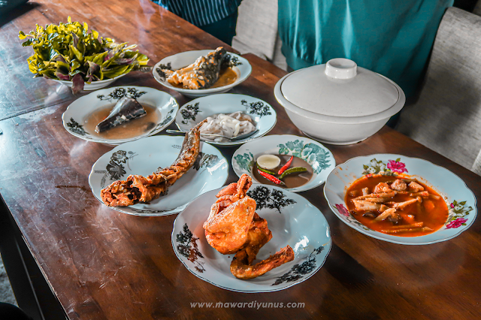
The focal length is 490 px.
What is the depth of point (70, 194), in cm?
85.2
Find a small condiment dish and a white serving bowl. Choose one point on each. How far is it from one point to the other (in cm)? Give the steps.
Small condiment dish: at (288, 149), depth ≈ 92.1 cm
White serving bowl: at (339, 101), depth ≈ 86.7 cm
Gap across the image ≈ 11.8 cm
Depth gap = 92.1 − 86.7 = 5.4 cm
Straight-line distance = √(gap across the image² + depth gap²) = √(11.8² + 5.4²) = 13.0 cm
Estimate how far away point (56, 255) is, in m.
0.741
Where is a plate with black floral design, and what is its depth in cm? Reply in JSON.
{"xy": [283, 229], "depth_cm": 74.5}
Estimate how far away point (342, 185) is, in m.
0.812
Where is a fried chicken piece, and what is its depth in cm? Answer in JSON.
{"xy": [241, 231], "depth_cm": 68.6}
